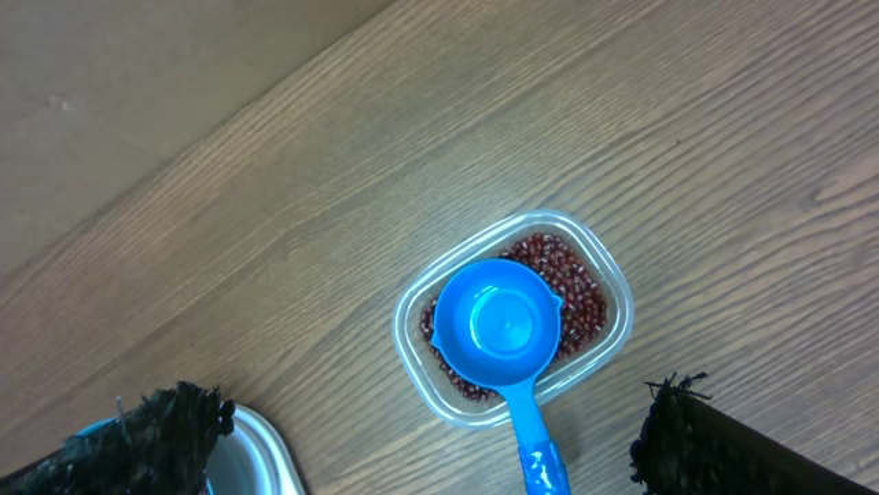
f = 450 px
**Is the bowl near (464, 413) leftwards compared to the claw?**
No

**Should you shift left or right to be lined up with the small blue scoop?**
Right

**Along the approach axis, how far is the bowl near (464, 413) ahead of the jaws?**
0.157 m

**How much should the hand move up or down, in its own frame, to line up with the bowl near (464, 413)?**
0.159 m down

